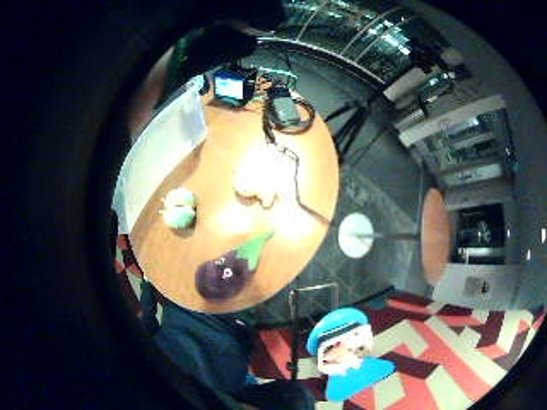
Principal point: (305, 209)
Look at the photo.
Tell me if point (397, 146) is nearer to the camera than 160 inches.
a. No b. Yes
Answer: b. Yes
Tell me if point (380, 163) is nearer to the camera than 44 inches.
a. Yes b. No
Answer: b. No
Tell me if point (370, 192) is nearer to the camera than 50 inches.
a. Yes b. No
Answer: b. No
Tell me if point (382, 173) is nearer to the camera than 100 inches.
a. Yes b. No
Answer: a. Yes
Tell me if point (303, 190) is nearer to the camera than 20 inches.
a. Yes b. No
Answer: a. Yes
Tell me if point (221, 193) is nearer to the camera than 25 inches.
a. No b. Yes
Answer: b. Yes
